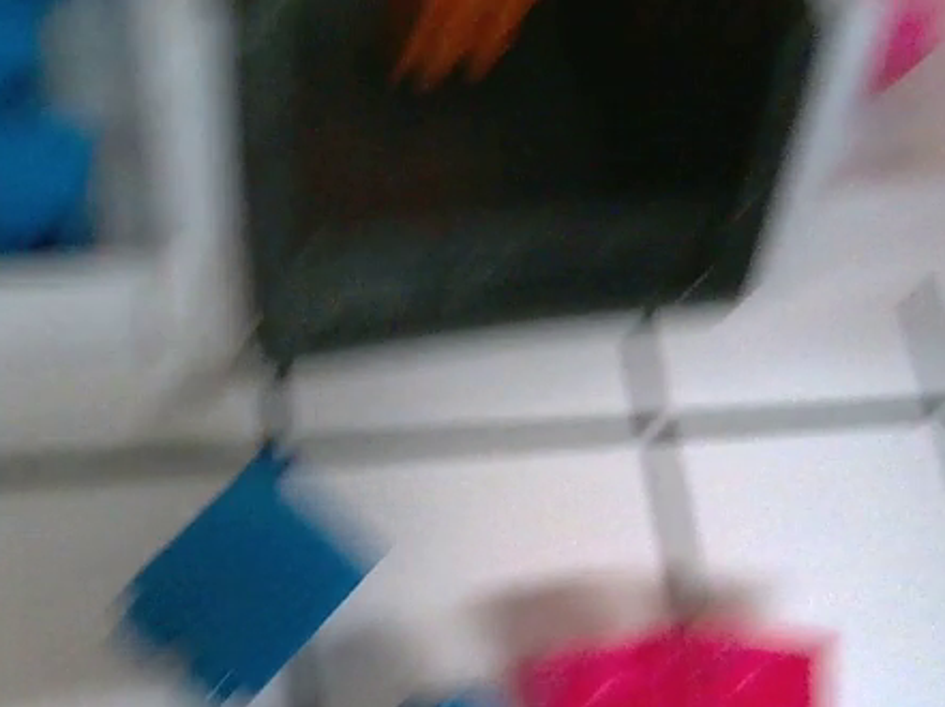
1. depth of the blue lego located at 243,588
(a) 0.161m
(b) 0.252m
a
2. Would the blue lego located at 243,588 make it through a 0.06m-wide passage?
(a) No
(b) Yes
b
